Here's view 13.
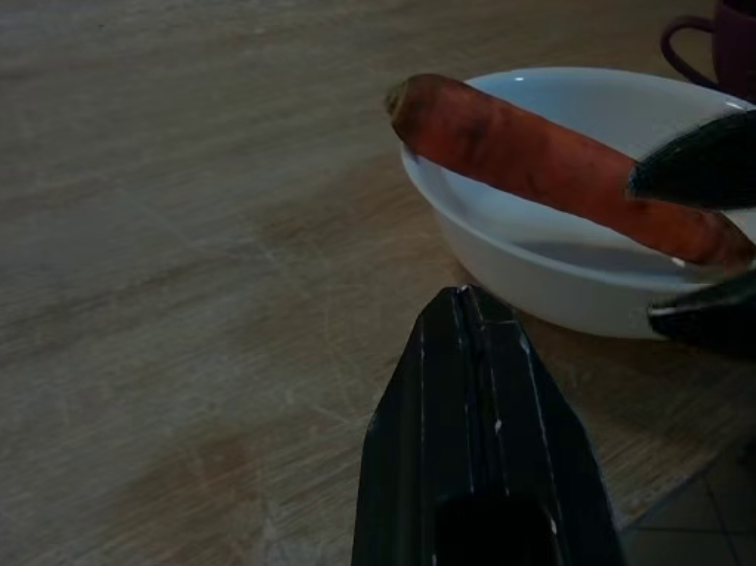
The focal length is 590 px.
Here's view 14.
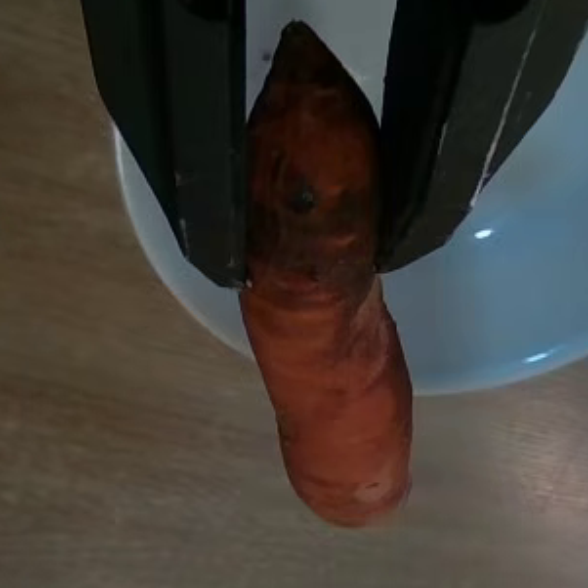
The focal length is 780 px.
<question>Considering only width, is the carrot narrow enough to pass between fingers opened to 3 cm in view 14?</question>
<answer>yes</answer>
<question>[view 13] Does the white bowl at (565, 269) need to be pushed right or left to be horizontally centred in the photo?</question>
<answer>left</answer>
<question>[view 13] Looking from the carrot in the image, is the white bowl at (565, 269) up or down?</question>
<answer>down</answer>
